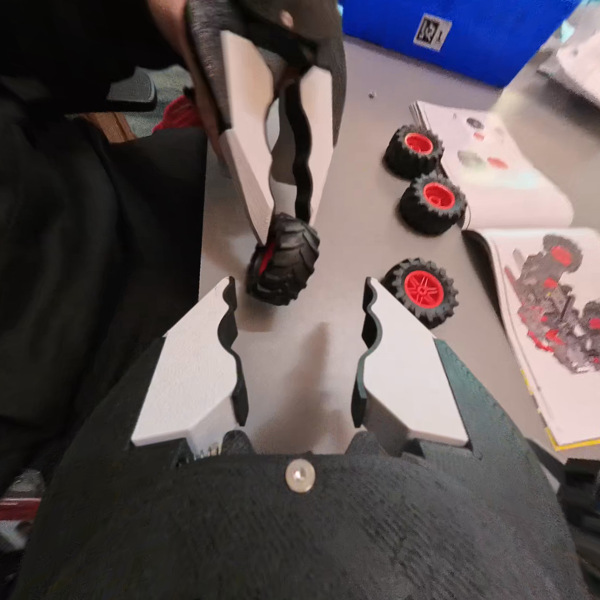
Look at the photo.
The depth at point [123, 29] is 20 centimetres.
The vector from point [314, 565] to point [384, 379] has a length of 5 centimetres.
Of the pair point [75, 369] and point [432, 187], the one farther out is point [432, 187].
From where the picture was taken, point [314, 565] is about 4 centimetres away.
From point [449, 141] to point [123, 29] it is 33 centimetres.
Point [4, 38] lies at roughly 19 centimetres from the camera.
